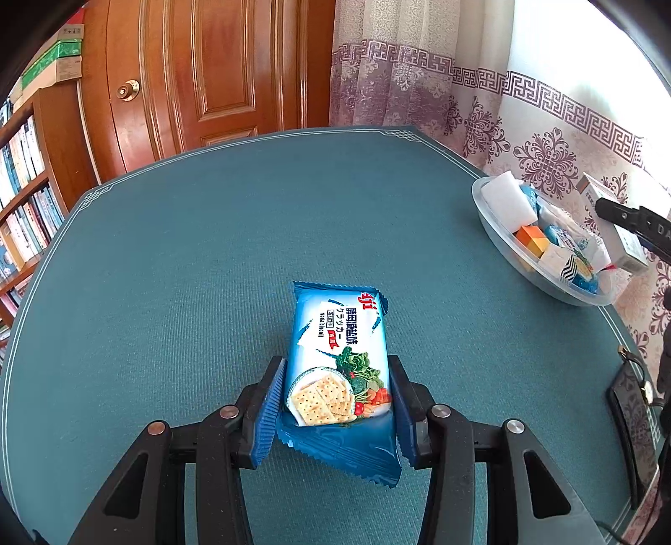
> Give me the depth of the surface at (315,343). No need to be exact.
Looks like 0.12 m.
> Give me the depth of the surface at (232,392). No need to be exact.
Looks like 0.14 m.
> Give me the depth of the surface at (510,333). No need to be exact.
Looks like 0.17 m.
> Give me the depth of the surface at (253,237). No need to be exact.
Looks like 0.22 m.
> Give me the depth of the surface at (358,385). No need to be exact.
Looks like 0.10 m.
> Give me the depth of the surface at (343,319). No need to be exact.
Looks like 0.13 m.
